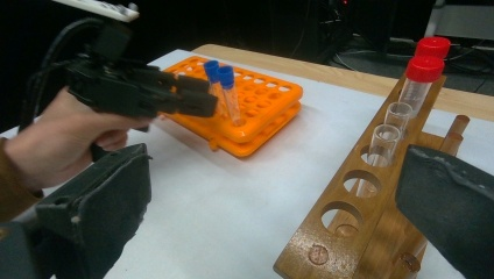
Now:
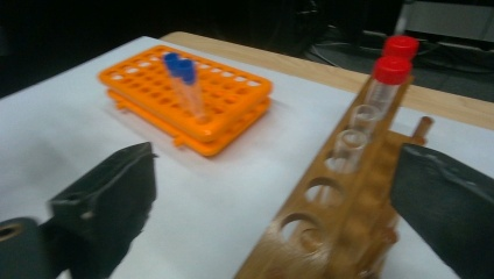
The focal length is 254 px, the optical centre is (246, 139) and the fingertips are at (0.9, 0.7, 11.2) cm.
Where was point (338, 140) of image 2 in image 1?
[373, 135]
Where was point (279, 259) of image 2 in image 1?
[320, 240]
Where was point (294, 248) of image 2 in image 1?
[332, 235]
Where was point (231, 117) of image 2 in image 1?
[264, 120]
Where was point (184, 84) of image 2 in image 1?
[223, 89]
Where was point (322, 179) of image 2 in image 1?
[358, 172]
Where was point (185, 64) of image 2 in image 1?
[226, 70]
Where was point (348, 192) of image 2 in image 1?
[384, 184]
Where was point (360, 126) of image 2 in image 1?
[393, 123]
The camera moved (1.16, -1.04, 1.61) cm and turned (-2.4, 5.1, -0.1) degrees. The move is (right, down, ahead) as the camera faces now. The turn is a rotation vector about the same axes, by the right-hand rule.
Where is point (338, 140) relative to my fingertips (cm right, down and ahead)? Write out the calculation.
In image 1: (373, 135)
Lens distortion: small
Without the rotation = (373, 135) rotated by (2.4, -5.1, 0.1) degrees = (346, 125)
Shift in y = 125 - 140 = -15 px
Pixels from centre = 125 - 139 = -14 px
Depth = (focal length × move down - pixels from centre × move ahead) / shift = (254 × (-1.04) - (-14) × 1.61) / (-15) = (-264.16 - (-22.54)) / (-15) = -241.62 / (-15) = 16.1 cm
Right of the camera = (x - centre x) × depth / focal length = (338 - 246) × 16.1 / 254 = 5.8 cm
Down from the camera = (y - centre y) × depth / focal length = (140 - 139) × 16.1 / 254 = 0.1 cm
Offset = (right, down, depth) - fingertips = (5.8, 0.1, 16.1) - (0.9, 0.7, 11.2) = (4.9, -0.6, 4.9) cm
Is that point where the fingertips would close? no
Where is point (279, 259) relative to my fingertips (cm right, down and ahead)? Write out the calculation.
In image 1: (320, 240)
Lens distortion: small
Without the rotation = (320, 240) rotated by (2.4, -5.1, 0.1) degrees = (295, 226)
Shift in y = 226 - 259 = -33 px
Pixels from centre = 226 - 139 = 87 px
Depth = (focal length × move down - pixels from centre × move ahead) / shift = (254 × (-1.04) - 87 × 1.61) / (-33) = (-264.16 - 140.07) / (-33) = -404.23 / (-33) = 12.2 cm
Right of the camera = (x - centre x) × depth / focal length = (279 - 246) × 12.2 / 254 = 1.6 cm
Down from the camera = (y - centre y) × depth / focal length = (259 - 139) × 12.2 / 254 = 5.8 cm
Offset = (right, down, depth) - fingertips = (1.6, 5.8, 12.2) - (0.9, 0.7, 11.2) = (0.7, 5.1, 1.0) cm
Is that point where the fingertips would close? no
